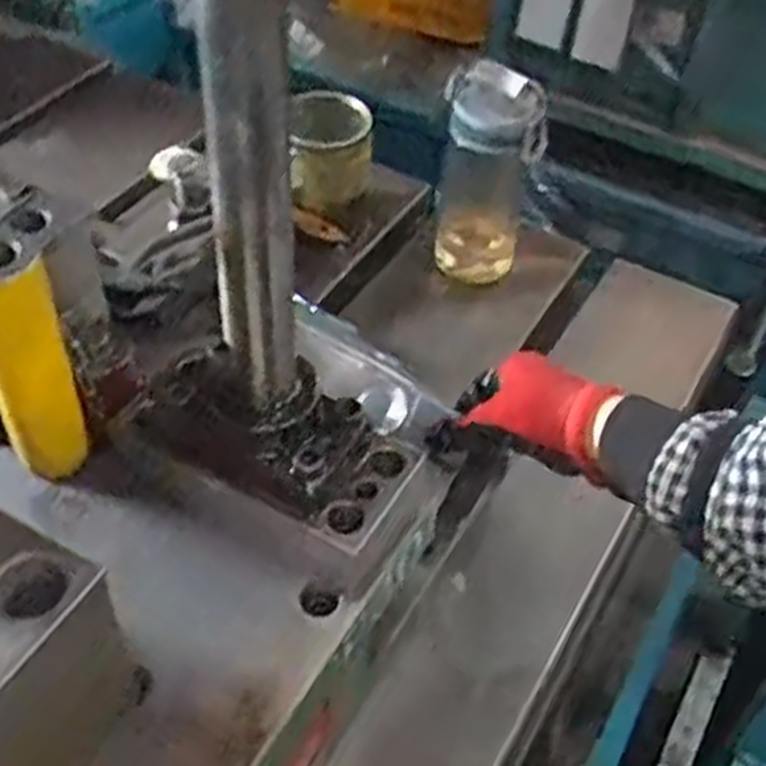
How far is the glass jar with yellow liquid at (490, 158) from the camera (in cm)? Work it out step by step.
Opposite edges: (500, 63), (480, 285)
Actual size ≈ 18.1 cm
Apparent size = √((500 − 480)² + (285 − 63)²) = 223 px
Focal length ≈ 990 px
Depth = focal length × actual size / apparent size = 990 × 18.1 / 223 = 80.4 cm
